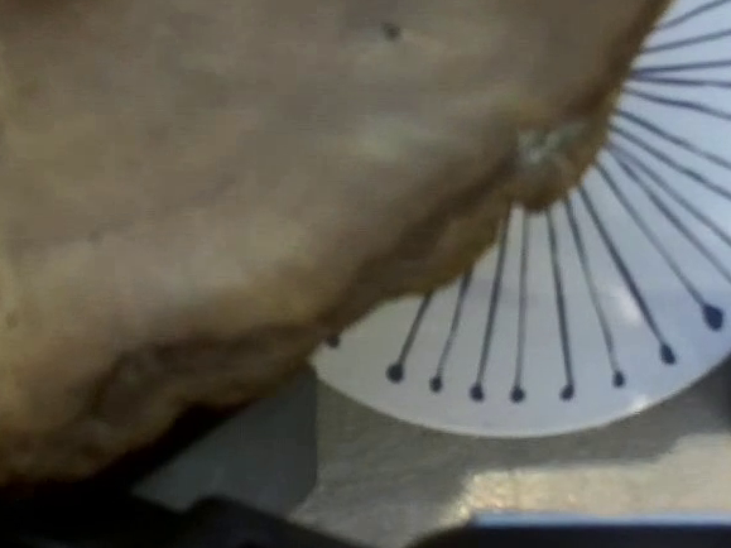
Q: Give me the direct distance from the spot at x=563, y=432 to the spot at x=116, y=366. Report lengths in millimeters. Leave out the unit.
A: 76
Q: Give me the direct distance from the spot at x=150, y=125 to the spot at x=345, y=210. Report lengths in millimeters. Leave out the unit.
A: 22
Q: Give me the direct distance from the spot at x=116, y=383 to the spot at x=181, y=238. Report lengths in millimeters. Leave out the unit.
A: 15
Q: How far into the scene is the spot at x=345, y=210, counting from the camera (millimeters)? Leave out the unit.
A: 87
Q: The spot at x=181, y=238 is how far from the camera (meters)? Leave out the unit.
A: 0.089
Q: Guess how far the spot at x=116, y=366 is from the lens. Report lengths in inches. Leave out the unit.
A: 3.5
